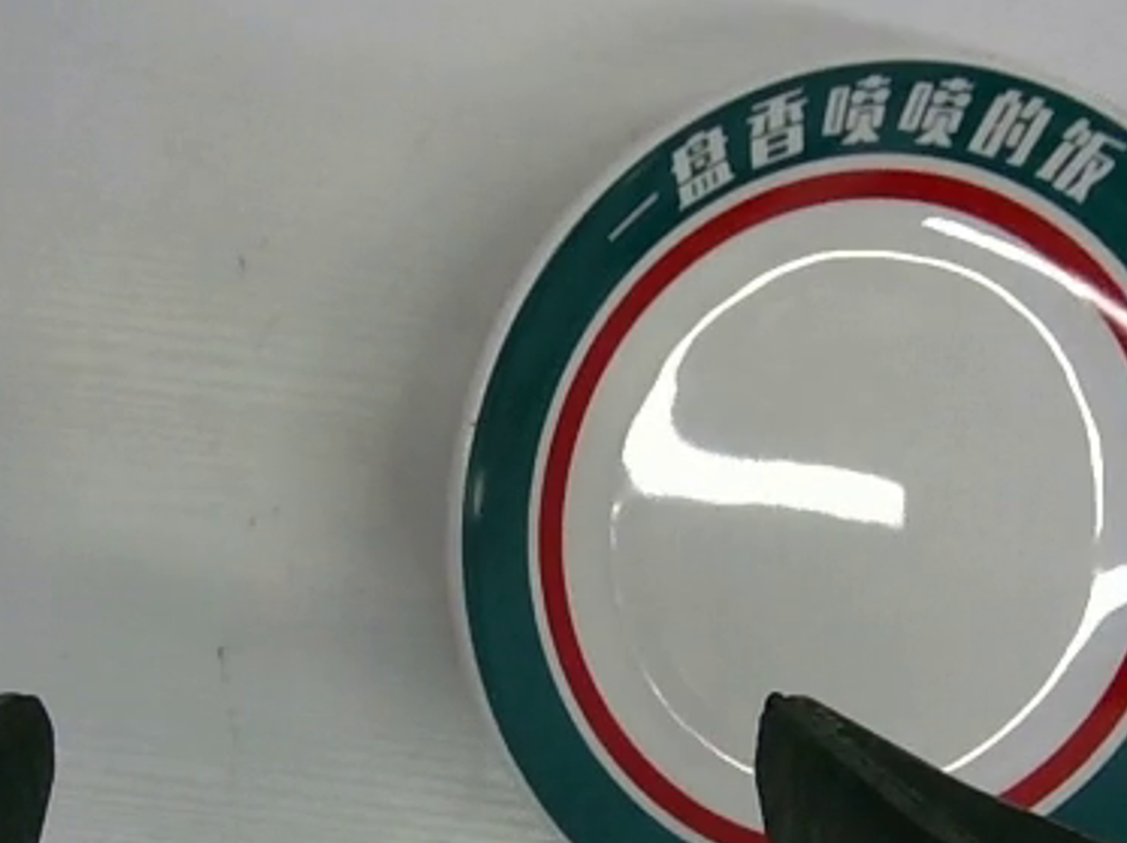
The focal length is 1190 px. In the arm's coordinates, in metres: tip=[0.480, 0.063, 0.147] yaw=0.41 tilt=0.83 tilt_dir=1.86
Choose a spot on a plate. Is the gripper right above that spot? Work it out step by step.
Plate: at (892, 406)
Spot straight below the gripper: (352, 621)
Gap right in the image: about 0.135 m
Gap up in the image: about 0.052 m
Image right, in the arm's axes = (cos(yaw), sin(yaw)) = (cos(0.41), sin(0.41)) = (0.917, 0.399)
Image up, in the arm's axes = (-sin(yaw), cos(yaw)) = (-0.399, 0.917)
Move = gap right * image right + gap up * image up = 0.135 * (0.917, 0.399) + 0.052 * (-0.399, 0.917) = (0.103, 0.102) m
Target = tip + move = (0.480, 0.063) + (0.103, 0.102) = (0.583, 0.165) m
Distance to move = sqrt(0.103^2 + 0.102^2) = 0.145 m
Lined up (within 0.02 m)? 0.145 >= 0.02, so no
